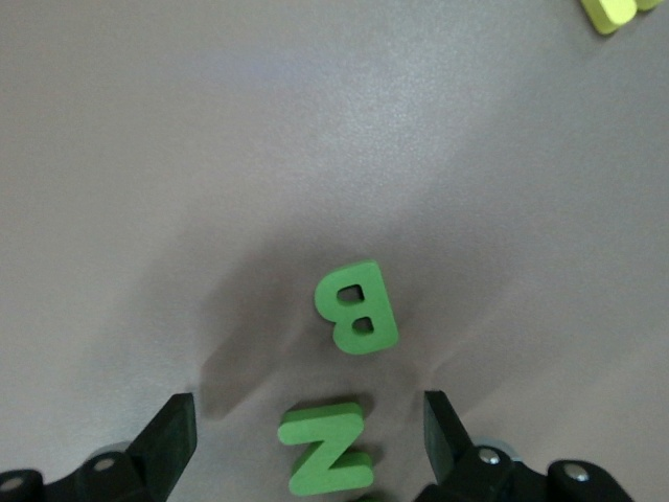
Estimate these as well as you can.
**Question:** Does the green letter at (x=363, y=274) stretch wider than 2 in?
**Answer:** no

